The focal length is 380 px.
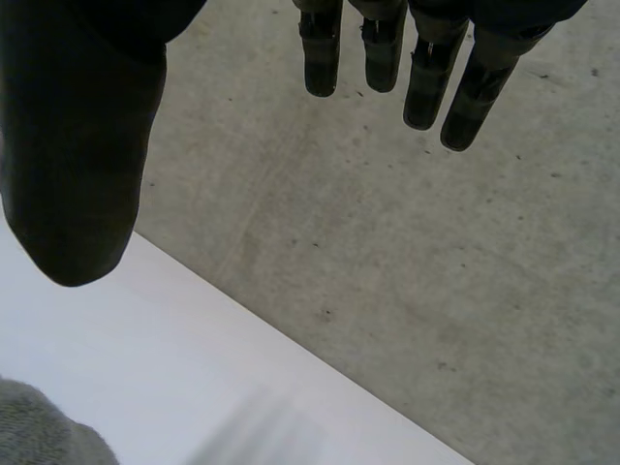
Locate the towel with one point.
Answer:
[39,430]

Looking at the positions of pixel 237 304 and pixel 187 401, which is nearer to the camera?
pixel 187 401

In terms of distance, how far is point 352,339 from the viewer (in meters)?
0.651

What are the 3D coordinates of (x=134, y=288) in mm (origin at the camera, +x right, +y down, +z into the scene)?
(-269, 92, 593)

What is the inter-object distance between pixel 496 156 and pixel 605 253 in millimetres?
206

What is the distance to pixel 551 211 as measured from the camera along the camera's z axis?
563mm

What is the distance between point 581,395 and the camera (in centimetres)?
55.8

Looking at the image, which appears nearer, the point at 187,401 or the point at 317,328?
the point at 187,401

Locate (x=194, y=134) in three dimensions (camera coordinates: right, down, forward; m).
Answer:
(-0.214, -0.181, 0.724)

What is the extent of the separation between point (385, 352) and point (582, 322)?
0.295 m

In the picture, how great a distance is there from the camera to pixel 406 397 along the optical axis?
2.065 feet

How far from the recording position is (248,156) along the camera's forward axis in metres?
0.695

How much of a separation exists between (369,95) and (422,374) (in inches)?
18.40

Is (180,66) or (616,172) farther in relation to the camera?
(180,66)

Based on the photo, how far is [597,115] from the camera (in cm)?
54.2

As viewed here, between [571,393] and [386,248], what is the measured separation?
0.345 metres

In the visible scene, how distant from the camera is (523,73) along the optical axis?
0.568 meters

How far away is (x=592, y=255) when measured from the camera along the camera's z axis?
54.9 centimetres
